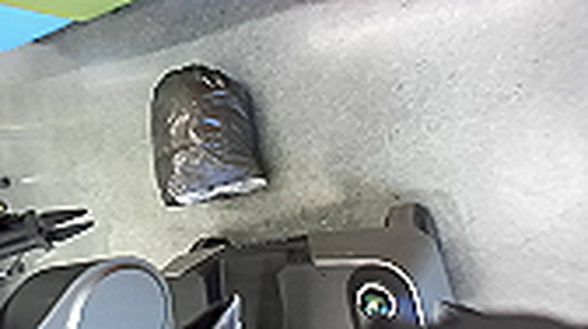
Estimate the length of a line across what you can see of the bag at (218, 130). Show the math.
True size ≈ 23.3 cm
Edges: (154, 141), (254, 124)
Size in the image = sqrt((254 - 154)^2 + (141 - 124)^2) = 101 px
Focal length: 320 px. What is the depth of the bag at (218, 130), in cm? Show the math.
Distance = focal length * true size / size in the image = 320 * 23.3 / 101 = 73.8 cm
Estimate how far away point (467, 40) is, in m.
0.594
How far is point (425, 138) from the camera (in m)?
0.651
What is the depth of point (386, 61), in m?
0.669
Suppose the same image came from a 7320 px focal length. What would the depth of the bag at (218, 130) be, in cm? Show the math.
Distance = focal length * true size / size in the image = 7320 * 23.3 / 101 = 1688.7 cm
